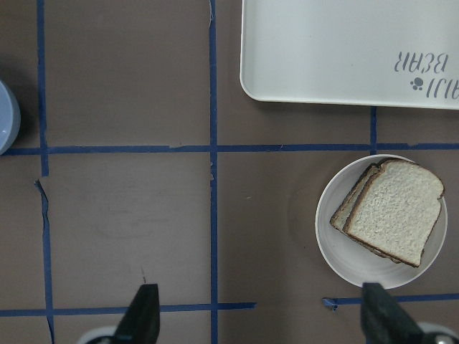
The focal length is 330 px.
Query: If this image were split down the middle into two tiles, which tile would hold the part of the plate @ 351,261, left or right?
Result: right
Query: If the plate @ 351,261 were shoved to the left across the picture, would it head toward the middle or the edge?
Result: the middle
